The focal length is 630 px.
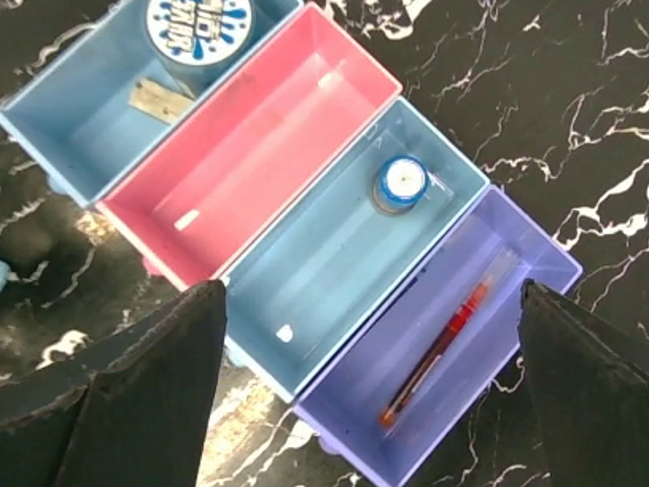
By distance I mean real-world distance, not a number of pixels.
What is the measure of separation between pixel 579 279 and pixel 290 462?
0.23 metres

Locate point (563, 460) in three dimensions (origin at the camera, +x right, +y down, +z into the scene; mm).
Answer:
(44, 40, 114)

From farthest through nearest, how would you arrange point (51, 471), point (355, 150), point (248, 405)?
point (248, 405), point (355, 150), point (51, 471)

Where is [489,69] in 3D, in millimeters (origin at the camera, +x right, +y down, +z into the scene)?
(117, -123, 428)

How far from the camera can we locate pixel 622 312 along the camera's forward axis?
42.0 cm

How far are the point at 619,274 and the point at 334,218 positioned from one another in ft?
0.67

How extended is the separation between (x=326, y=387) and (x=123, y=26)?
0.25m

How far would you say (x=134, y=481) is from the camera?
0.324 ft

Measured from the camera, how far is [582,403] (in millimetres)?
102

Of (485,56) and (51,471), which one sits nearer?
(51,471)

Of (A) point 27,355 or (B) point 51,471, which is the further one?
(A) point 27,355

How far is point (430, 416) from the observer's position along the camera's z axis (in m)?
0.38

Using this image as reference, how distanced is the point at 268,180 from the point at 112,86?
0.12m

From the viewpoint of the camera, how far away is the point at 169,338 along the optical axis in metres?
0.11

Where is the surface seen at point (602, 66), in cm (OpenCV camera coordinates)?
(20.1, -12.8, 43.0)

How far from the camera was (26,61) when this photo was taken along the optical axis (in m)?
0.42

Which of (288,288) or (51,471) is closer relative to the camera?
(51,471)

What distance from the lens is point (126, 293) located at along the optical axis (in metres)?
0.42

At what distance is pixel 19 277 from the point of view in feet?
1.37

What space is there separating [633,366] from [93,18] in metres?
0.43

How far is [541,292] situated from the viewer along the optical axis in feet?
0.43

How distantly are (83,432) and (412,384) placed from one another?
0.34m

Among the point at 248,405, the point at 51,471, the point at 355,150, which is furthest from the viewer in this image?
the point at 248,405
